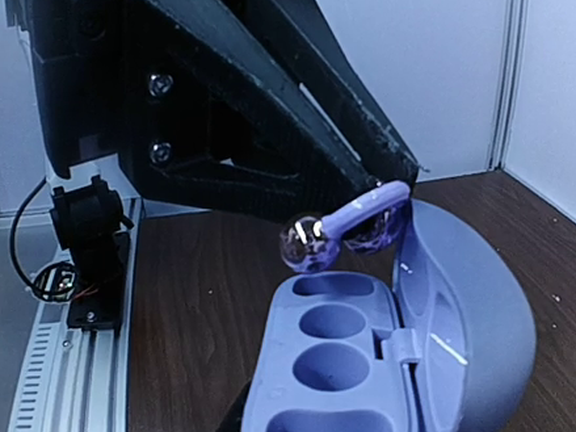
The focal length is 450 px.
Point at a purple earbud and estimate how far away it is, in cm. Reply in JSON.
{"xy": [310, 238], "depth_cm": 8.7}
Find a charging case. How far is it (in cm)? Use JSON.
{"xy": [374, 370], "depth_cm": 6.9}
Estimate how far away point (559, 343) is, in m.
0.442
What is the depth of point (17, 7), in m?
0.374
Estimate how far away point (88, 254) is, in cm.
49.5
